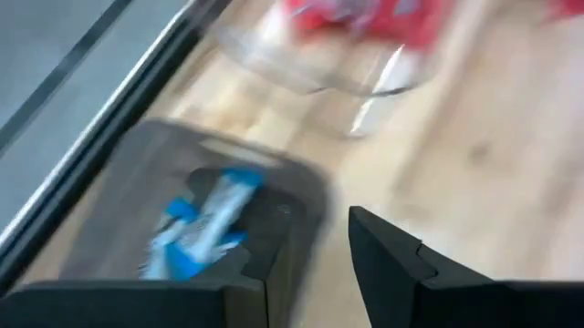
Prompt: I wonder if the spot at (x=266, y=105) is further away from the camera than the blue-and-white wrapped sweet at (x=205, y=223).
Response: Yep.

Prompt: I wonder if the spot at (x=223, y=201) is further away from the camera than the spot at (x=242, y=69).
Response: Nope.

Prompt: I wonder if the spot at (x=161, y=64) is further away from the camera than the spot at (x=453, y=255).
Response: Yep.

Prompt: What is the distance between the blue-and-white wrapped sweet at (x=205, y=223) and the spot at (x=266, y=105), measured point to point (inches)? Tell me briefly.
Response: I get 4.6 inches.

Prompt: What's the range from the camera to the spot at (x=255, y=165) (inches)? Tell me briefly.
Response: Looks like 10.1 inches.

